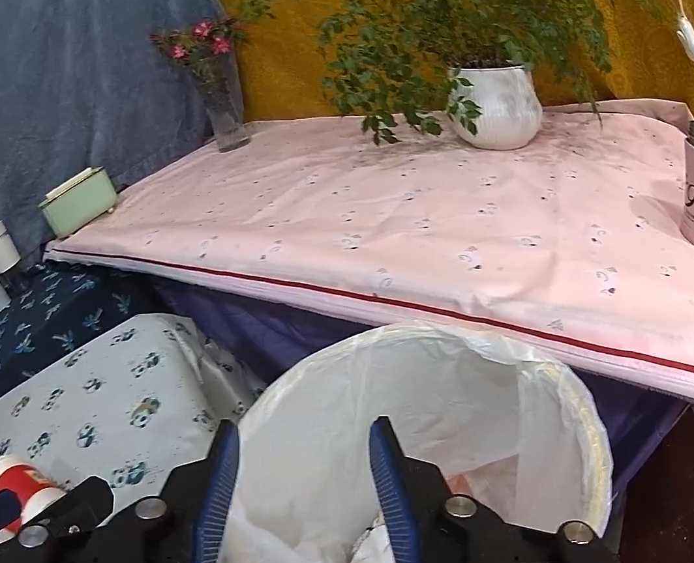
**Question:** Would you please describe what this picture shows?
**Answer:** A gripper with open jaws is over a white-lined bin, in front of a surface covered with a pink patterned cloth that holds a leafy plant in a white pot and pink flowers in a clear vase.

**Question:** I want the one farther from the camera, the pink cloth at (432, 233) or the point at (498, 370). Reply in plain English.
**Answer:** The pink cloth at (432, 233), I'd say.

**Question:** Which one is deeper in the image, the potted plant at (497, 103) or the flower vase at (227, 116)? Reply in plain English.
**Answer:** That would be the flower vase.

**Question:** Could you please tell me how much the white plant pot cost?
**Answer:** I can't tell its price from the photo.

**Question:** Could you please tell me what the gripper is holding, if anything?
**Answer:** Nothing; its jaws are open and empty.

